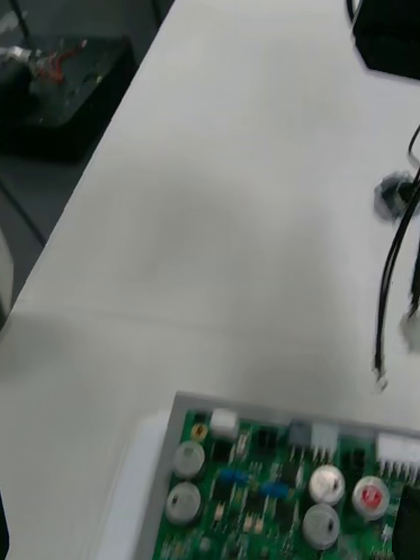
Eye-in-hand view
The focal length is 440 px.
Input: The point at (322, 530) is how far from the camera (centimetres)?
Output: 22.0 centimetres
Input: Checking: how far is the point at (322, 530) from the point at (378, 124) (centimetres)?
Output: 58.0 centimetres
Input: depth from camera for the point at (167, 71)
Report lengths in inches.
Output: 31.2 inches
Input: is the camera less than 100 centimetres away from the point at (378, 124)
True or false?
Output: true
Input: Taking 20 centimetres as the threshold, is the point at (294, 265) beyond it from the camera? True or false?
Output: true
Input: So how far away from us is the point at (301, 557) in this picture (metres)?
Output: 0.227 metres
